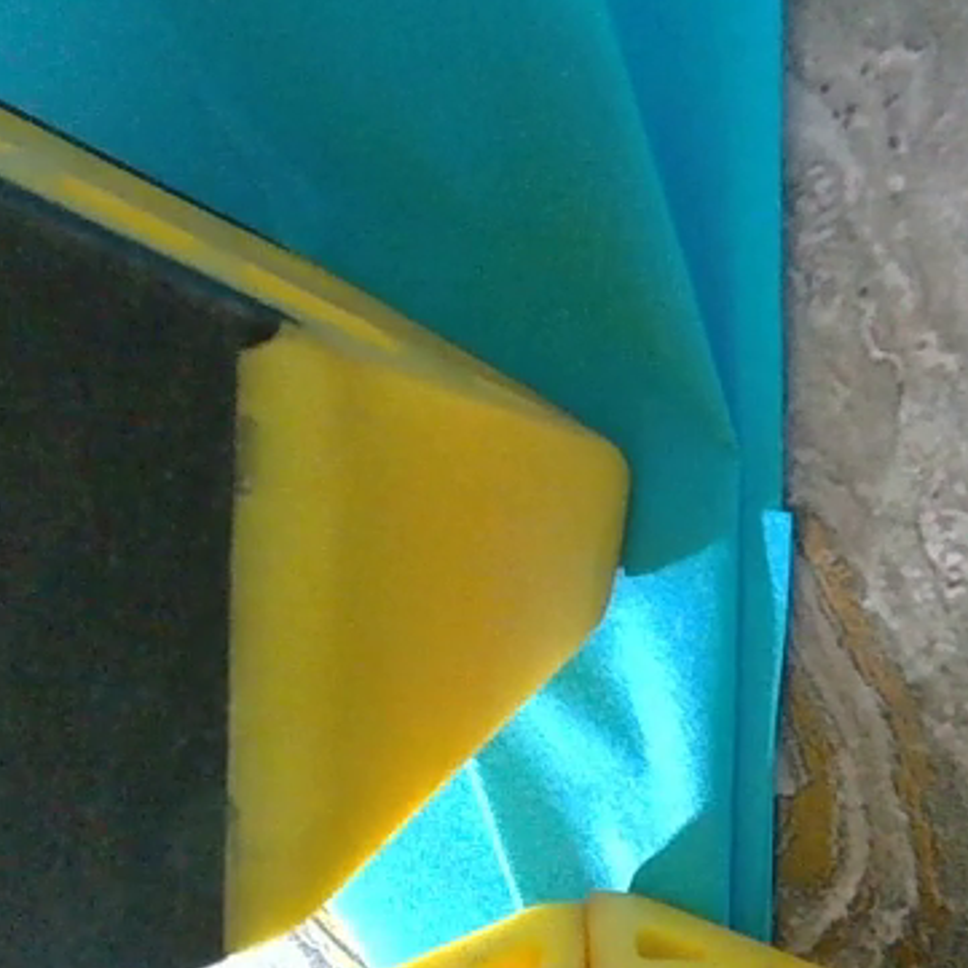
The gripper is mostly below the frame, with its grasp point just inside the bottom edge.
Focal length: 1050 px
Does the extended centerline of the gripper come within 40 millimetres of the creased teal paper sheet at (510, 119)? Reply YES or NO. NO.
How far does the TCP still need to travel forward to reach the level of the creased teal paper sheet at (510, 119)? 2 centimetres.
